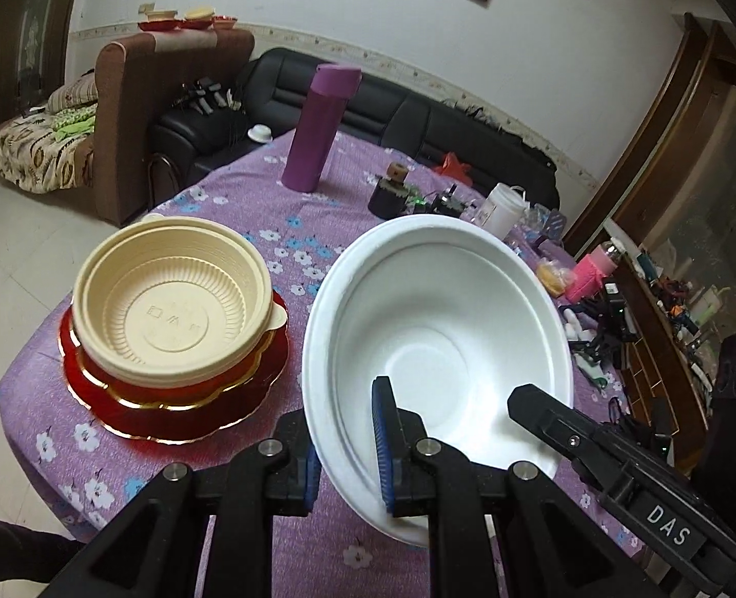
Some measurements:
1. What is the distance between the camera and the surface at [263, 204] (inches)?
16.6 in.
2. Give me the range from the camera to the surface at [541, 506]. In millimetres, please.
54 mm.
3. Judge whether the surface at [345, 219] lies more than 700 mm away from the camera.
No.
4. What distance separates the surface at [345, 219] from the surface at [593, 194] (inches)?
79.6 in.
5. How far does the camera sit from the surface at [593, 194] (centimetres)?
163.4 cm.
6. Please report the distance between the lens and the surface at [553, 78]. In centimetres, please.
124.9 cm.
